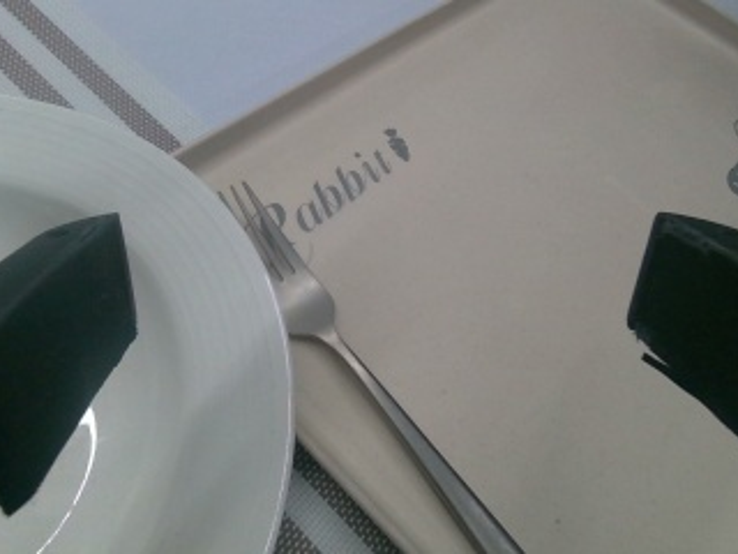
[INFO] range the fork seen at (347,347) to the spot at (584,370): 9.5cm
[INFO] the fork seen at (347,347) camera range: 18.2cm
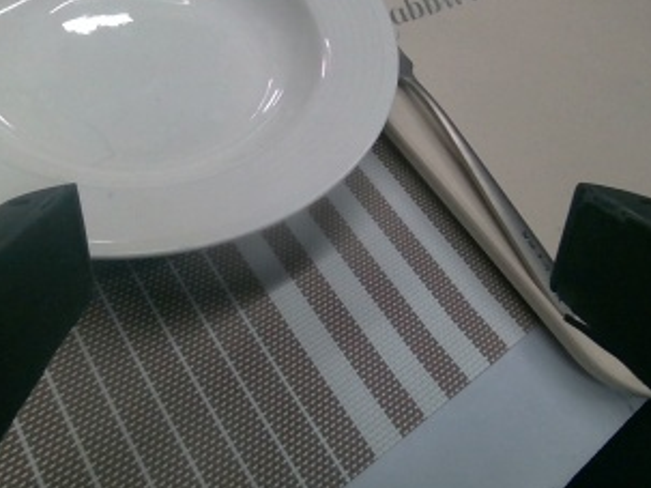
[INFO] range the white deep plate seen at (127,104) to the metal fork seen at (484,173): 16.0cm
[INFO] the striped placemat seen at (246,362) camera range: 15.9cm
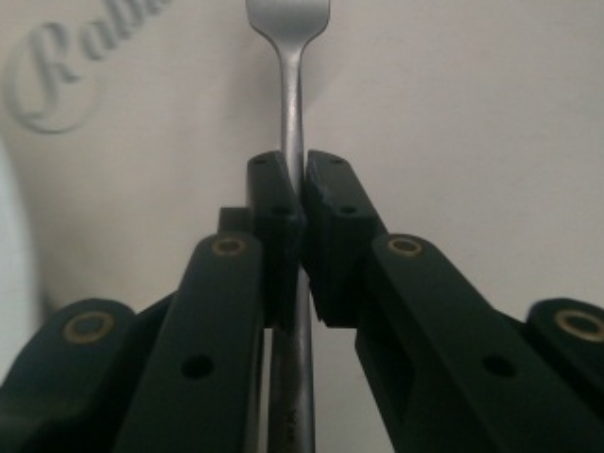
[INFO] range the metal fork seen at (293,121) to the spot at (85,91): 7.1cm
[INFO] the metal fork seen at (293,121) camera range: 11.3cm
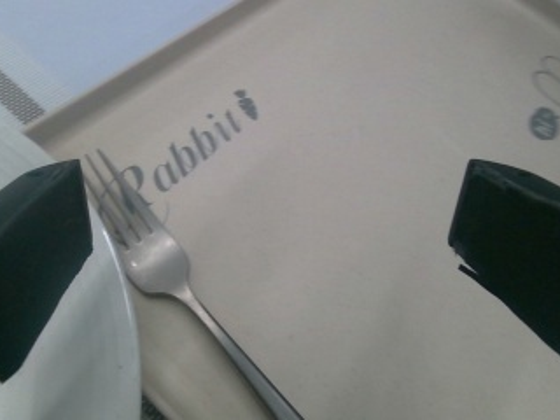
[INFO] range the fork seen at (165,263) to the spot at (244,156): 6.5cm
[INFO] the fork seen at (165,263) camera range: 15.2cm
